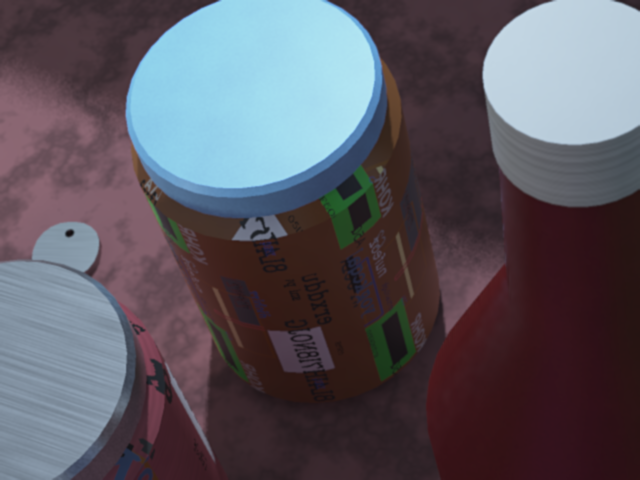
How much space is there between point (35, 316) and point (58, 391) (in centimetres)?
2.7

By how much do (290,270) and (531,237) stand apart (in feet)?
0.726

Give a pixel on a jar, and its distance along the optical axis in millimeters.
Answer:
[287, 194], 454 millimeters

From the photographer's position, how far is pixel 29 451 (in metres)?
0.410

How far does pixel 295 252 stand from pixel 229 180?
1.35 inches

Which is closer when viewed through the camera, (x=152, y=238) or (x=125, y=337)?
(x=125, y=337)

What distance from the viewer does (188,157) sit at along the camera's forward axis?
0.462 metres

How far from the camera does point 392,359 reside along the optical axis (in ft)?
1.791

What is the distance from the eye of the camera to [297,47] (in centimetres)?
47.8

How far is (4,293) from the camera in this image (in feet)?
1.444

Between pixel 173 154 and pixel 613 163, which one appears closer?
pixel 613 163

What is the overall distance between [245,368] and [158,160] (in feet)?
0.374

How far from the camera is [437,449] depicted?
33.5cm

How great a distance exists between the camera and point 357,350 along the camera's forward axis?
1.735 feet

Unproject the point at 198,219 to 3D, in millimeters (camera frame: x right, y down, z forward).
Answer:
(-37, -6, 470)

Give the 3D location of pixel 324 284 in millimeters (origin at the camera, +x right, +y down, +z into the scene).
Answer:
(1, 14, 490)

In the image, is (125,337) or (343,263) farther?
(343,263)

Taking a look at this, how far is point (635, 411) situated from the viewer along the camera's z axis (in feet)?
0.966
